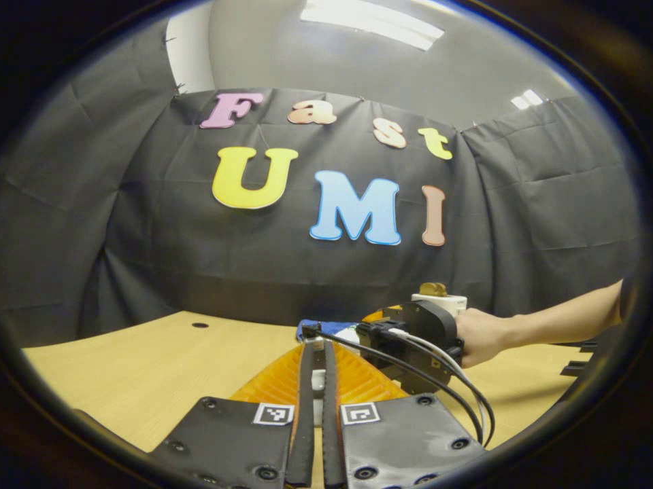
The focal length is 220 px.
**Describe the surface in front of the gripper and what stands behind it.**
It is a light yellowish wood-toned table with black cloth hung behind it.

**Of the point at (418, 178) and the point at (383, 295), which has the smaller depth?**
point at (383, 295)

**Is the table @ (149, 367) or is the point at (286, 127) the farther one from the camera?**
point at (286, 127)

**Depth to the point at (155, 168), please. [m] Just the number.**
0.741

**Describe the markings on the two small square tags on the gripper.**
black-and-white fiducial patterns

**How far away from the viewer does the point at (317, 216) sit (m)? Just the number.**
0.851

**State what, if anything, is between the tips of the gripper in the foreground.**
The gripper's fingers are nearly closed, and it isn't clear whether they hold anything, though something whitish shows between them.

